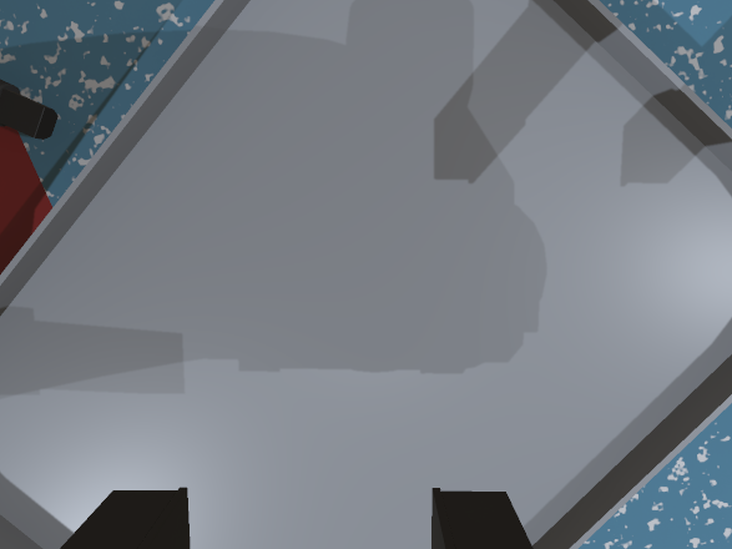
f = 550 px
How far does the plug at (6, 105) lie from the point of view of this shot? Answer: 20.7 cm
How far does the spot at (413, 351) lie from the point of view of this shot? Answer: 22.3 cm
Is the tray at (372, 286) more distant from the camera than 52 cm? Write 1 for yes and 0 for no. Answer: 0
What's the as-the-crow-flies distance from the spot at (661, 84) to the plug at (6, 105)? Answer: 23.9 cm
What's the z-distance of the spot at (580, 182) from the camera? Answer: 21.2 cm
